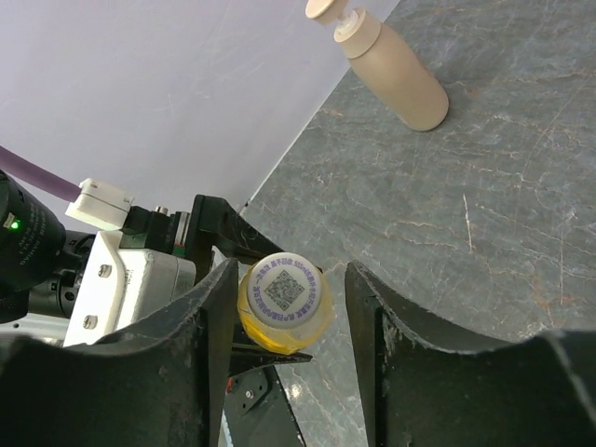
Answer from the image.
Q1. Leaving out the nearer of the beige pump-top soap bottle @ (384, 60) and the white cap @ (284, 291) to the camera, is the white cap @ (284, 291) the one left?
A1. no

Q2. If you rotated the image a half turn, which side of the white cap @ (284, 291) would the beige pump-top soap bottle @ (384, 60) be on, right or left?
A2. left

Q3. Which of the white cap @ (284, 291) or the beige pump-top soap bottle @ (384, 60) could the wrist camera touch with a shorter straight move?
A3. the white cap

